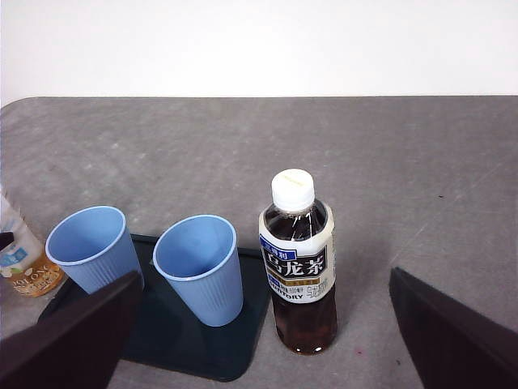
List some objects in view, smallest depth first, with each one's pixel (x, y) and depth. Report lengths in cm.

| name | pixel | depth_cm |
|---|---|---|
| dark tea bottle | [296, 237] | 26.8 |
| black tray | [166, 335] | 40.8 |
| blue plastic cup | [197, 255] | 41.1 |
| blue plastic cup | [94, 245] | 43.3 |
| bottle with orange label | [24, 263] | 43.7 |

